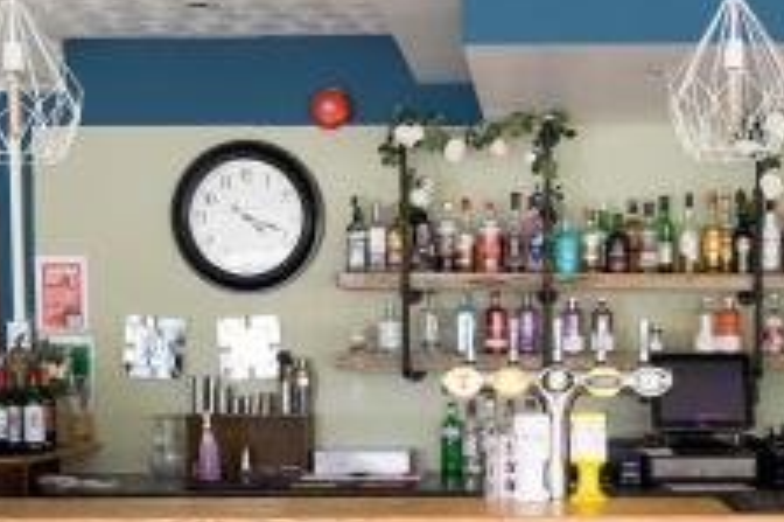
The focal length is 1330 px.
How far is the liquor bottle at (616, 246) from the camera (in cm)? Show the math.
Endpoints: (618, 213), (618, 273)
Physical size: about 23.9 cm
Size in the image = 273 - 213 = 60 px
Distance = focal length * physical size / size in the image = 1330 * 23.9 / 60 = 529.8 cm
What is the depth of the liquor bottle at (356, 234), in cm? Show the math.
Endpoints: (357, 196), (357, 272)
Physical size: about 30.6 cm
Size in the image = 272 - 196 = 76 px
Distance = focal length * physical size / size in the image = 1330 * 30.6 / 76 = 535.5 cm
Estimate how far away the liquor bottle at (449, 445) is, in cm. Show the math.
Endpoints: (451, 403), (451, 488)
Physical size: about 35.7 cm
Size in the image = 488 - 403 = 85 px
Distance = focal length * physical size / size in the image = 1330 * 35.7 / 85 = 558.6 cm
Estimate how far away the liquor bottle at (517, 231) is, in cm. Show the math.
Endpoints: (517, 190), (517, 271)
Physical size: about 32.1 cm
Size in the image = 271 - 190 = 81 px
Distance = focal length * physical size / size in the image = 1330 * 32.1 / 81 = 527.1 cm
